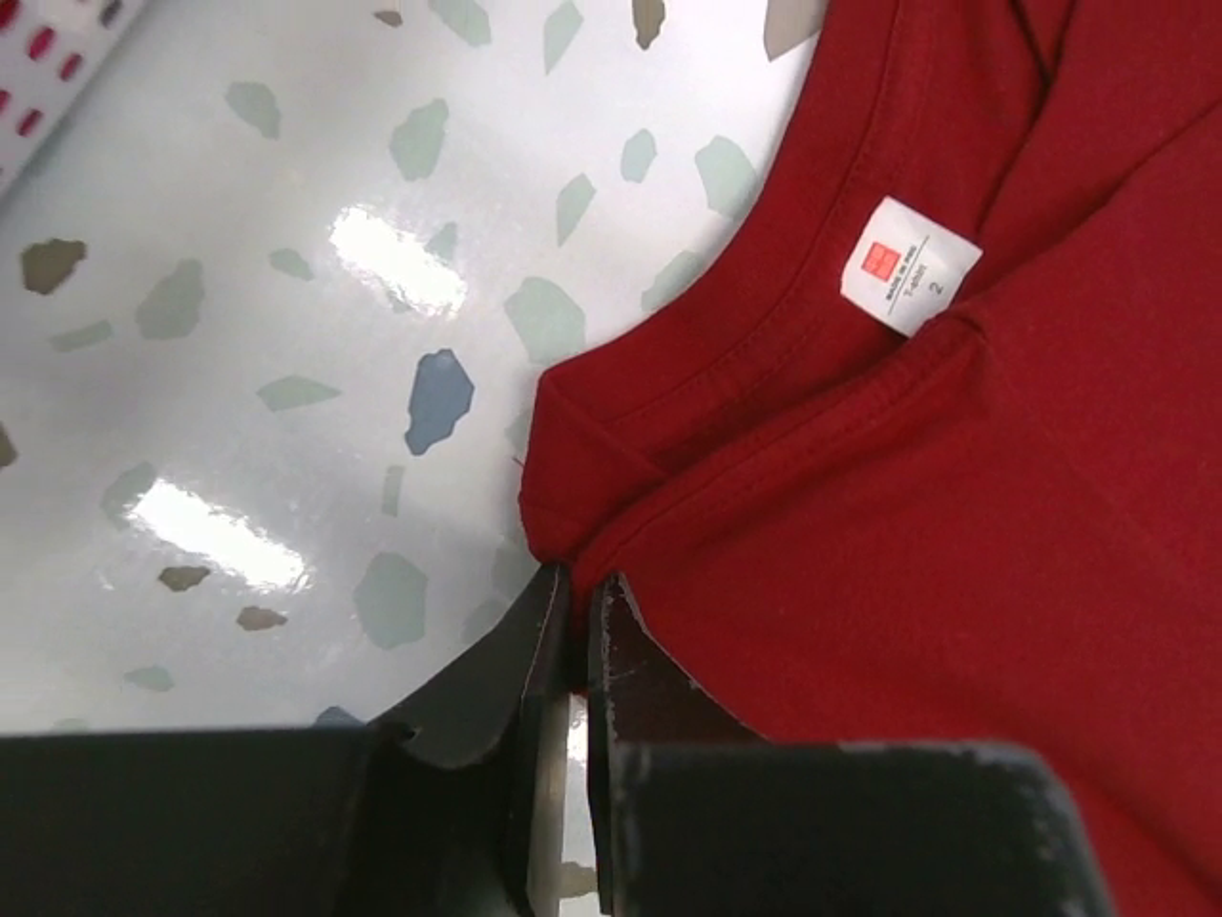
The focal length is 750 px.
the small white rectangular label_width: 0.025 meters.
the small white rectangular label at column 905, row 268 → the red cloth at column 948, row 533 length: 0.060 meters.
